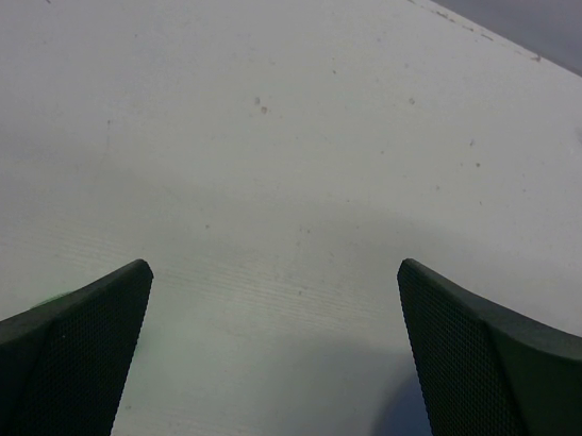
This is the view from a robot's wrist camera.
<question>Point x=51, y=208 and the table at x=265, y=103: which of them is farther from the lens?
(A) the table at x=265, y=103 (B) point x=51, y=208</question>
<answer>A</answer>
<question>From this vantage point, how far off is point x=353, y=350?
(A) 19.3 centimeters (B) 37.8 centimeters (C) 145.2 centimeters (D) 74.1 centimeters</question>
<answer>B</answer>
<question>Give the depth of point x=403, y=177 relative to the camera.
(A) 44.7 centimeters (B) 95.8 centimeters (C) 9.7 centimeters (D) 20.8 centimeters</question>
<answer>A</answer>
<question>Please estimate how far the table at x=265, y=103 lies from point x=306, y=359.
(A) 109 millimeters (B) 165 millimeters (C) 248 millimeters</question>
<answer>C</answer>
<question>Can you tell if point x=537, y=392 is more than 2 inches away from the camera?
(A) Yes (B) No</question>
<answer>A</answer>
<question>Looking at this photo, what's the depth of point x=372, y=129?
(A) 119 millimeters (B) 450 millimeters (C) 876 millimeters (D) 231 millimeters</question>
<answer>B</answer>
